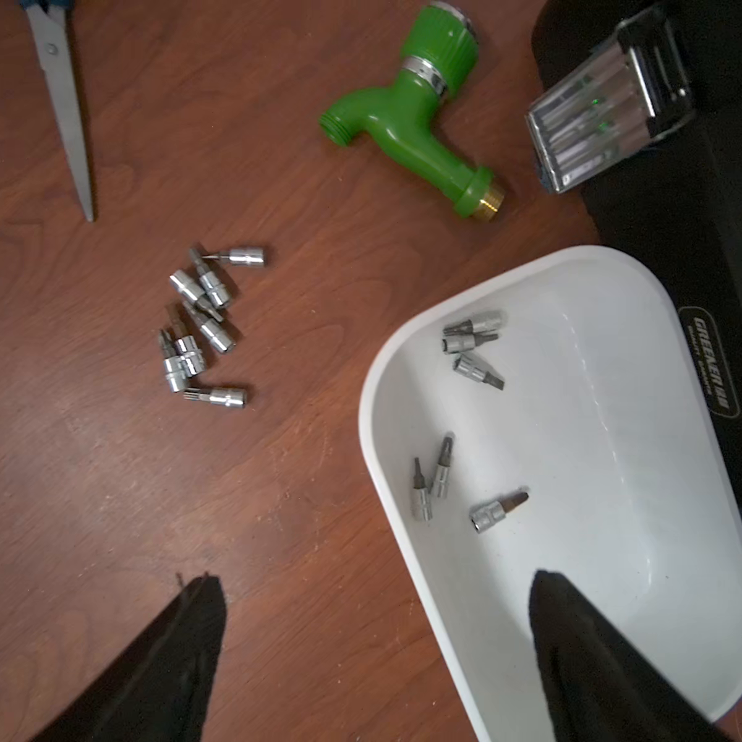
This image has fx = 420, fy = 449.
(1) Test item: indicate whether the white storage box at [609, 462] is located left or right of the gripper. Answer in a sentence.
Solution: With respect to the fingers, the white storage box at [609, 462] is located on the right.
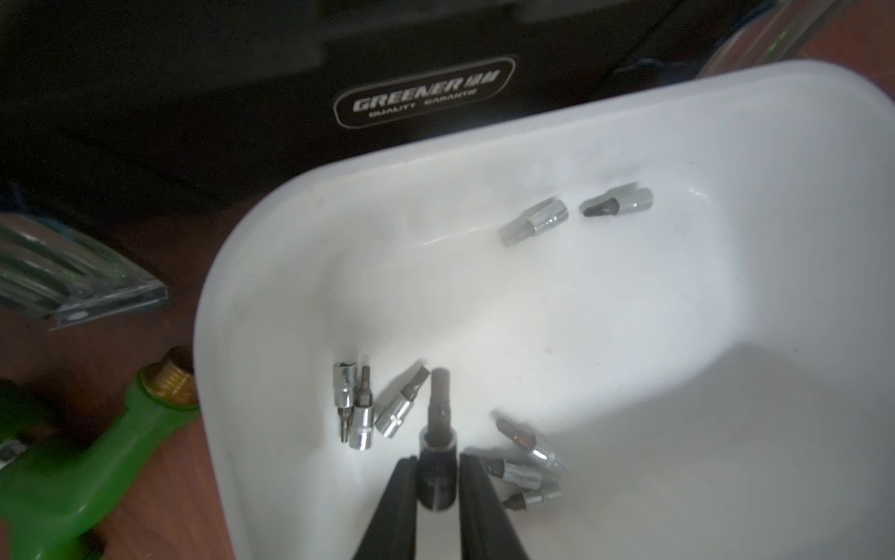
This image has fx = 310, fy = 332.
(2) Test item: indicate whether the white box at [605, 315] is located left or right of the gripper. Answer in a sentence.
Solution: With respect to the fingers, the white box at [605, 315] is located on the right.
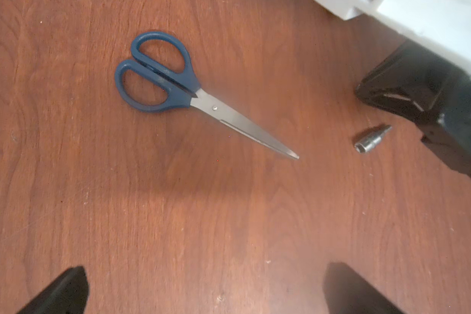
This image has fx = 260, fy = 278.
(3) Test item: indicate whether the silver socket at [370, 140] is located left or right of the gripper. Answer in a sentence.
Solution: With respect to the fingers, the silver socket at [370, 140] is located on the right.
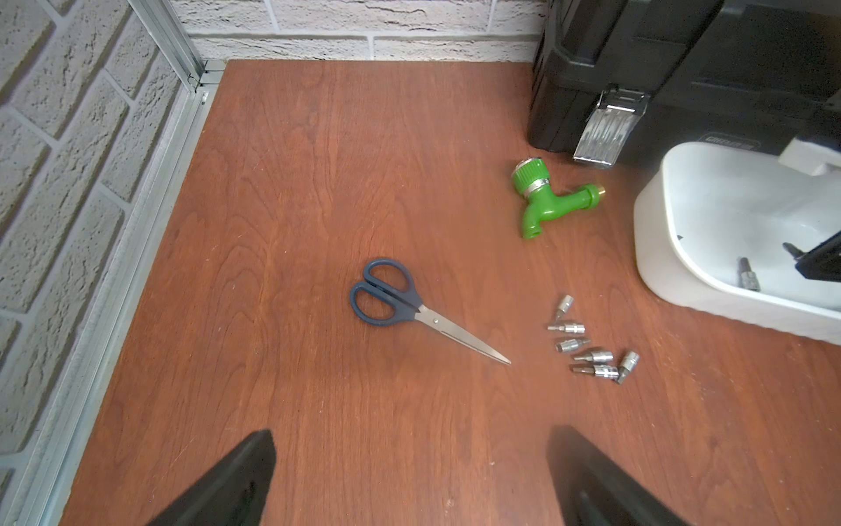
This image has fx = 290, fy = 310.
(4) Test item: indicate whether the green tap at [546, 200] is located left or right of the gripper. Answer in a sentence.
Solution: With respect to the fingers, the green tap at [546, 200] is located on the right.
